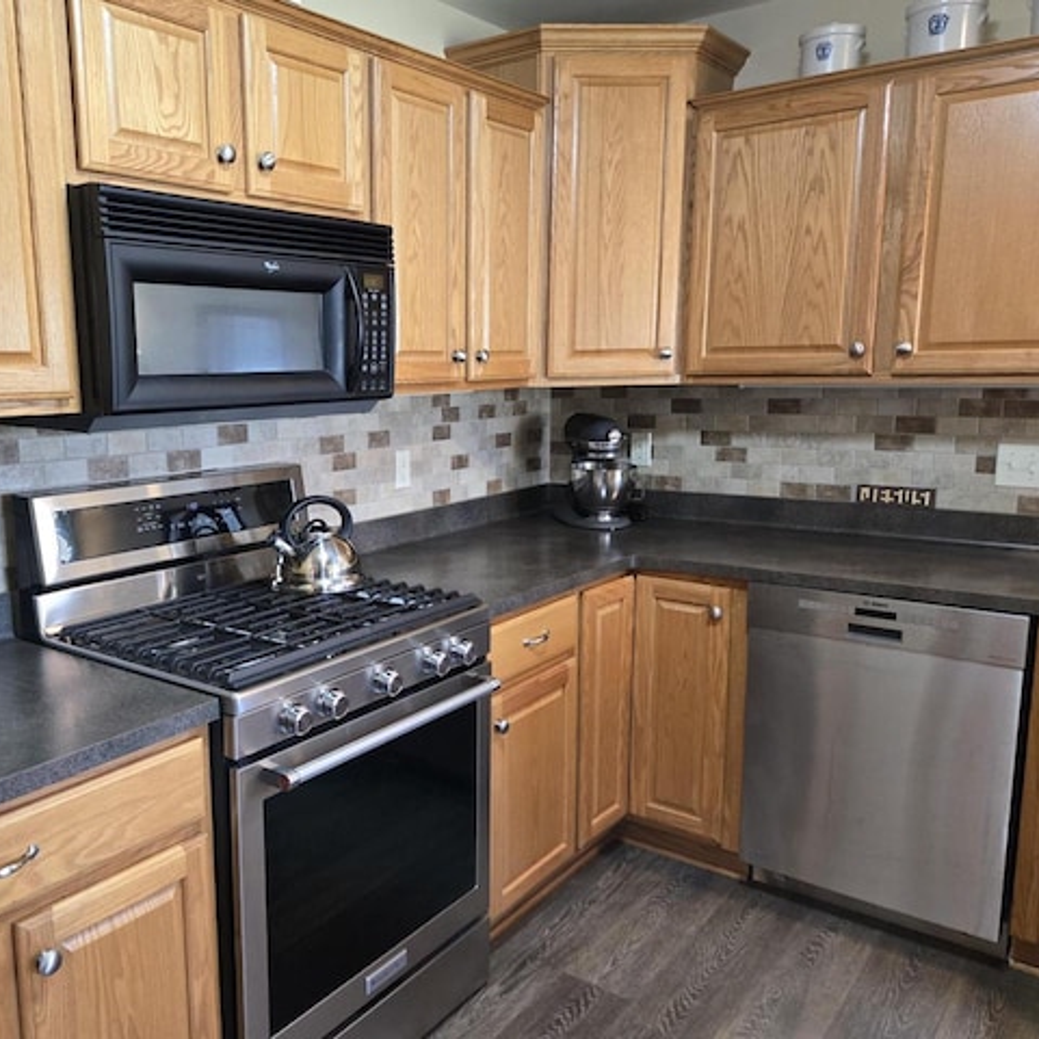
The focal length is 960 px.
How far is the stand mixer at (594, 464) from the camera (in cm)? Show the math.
Edges: (599, 414), (599, 530)
Actual span ~ 34.1 cm
Apparent span = 530 - 414 = 116 px
Depth = focal length * actual span / apparent span = 960 * 34.1 / 116 = 282.2 cm
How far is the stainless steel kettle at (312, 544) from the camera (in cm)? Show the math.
Edges: (317, 494), (317, 593)
Actual span ~ 21.1 cm
Apparent span = 593 - 494 = 99 px
Depth = focal length * actual span / apparent span = 960 * 21.1 / 99 = 204.6 cm
